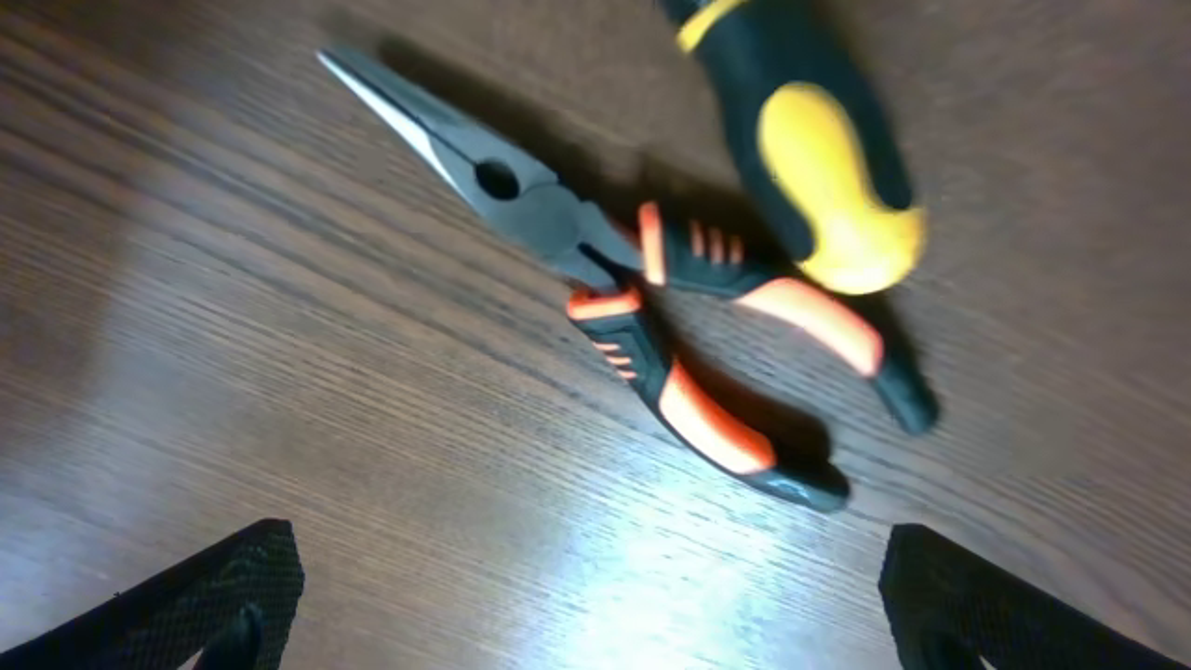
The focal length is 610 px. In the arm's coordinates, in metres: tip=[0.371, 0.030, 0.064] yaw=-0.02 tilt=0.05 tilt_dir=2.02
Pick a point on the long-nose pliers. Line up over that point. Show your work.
Long-nose pliers: pixel (605, 306)
Spot straight below the gripper: (598, 359)
Offset right in the picture ≈ 0.002 m
Offset up in the picture ≈ 0.021 m
Picture right, in the arm's axes = (cos(yaw), sin(yaw)) = (cos(-0.02), sin(-0.02)) = (1.000, -0.020)
Picture up, in the arm's axes = (-sin(yaw), cos(yaw)) = (0.020, 1.000)
Move = offset right × picture right + offset up × picture up = 0.002 × (1.000, -0.020) + 0.021 × (0.020, 1.000) = (0.002, 0.021) m
Goal = tip + move = (0.371, 0.030) + (0.002, 0.021) = (0.373, 0.051) m
Length of the move = √(0.002² + 0.021²) = 0.021 m
Already lined up (within 0.02 m)? 0.021 ≥ 0.02, so no
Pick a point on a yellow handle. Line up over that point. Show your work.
Yellow handle: pixel (817, 168)
Spot straight below the gripper: (598, 359)
Offset right in the picture ≈ 0.041 m
Offset up in the picture ≈ 0.055 m
Picture right, in the arm's axes = (cos(yaw), sin(yaw)) = (cos(-0.02), sin(-0.02)) = (1.000, -0.020)
Picture up, in the arm's axes = (-sin(yaw), cos(yaw)) = (0.020, 1.000)
Move = offset right × picture right + offset up × picture up = 0.041 × (1.000, -0.020) + 0.055 × (0.020, 1.000) = (0.042, 0.054) m
Goal = tip + move = (0.371, 0.030) + (0.042, 0.054) = (0.413, 0.084) m
Length of the move = √(0.042² + 0.054²) = 0.068 m
Already lined up (within 0.02 m)? 0.068 ≥ 0.02, so no
